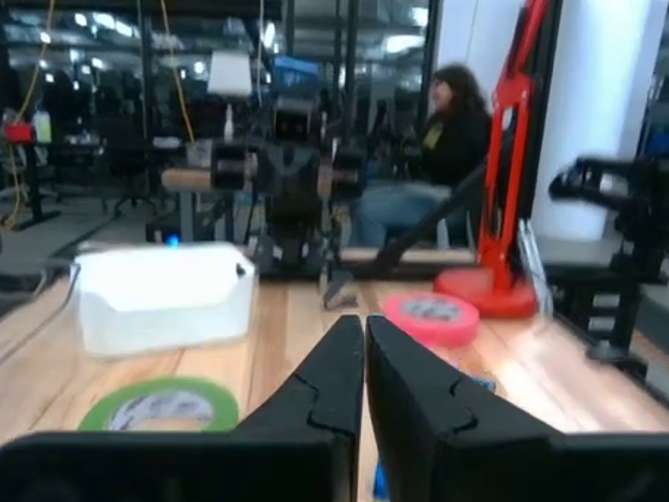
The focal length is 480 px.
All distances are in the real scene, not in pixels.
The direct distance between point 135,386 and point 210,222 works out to 2.35m.
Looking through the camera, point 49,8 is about 4.25m away.
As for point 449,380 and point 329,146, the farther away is point 329,146.
